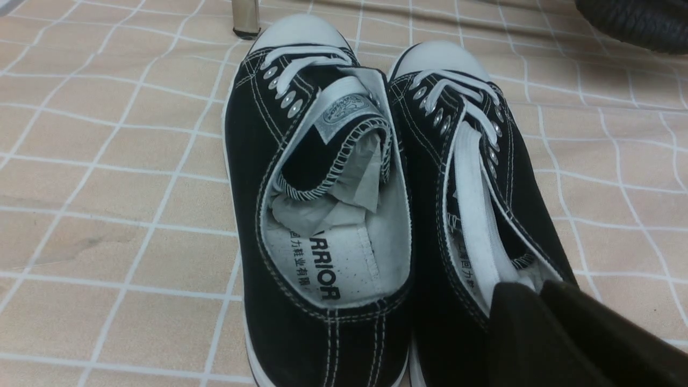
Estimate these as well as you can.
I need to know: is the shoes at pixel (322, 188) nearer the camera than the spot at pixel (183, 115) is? yes
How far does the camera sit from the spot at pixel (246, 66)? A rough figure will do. 30 centimeters
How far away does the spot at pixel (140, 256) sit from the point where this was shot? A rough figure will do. 25 centimeters
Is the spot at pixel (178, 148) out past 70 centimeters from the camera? no
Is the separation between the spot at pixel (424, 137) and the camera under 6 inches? no
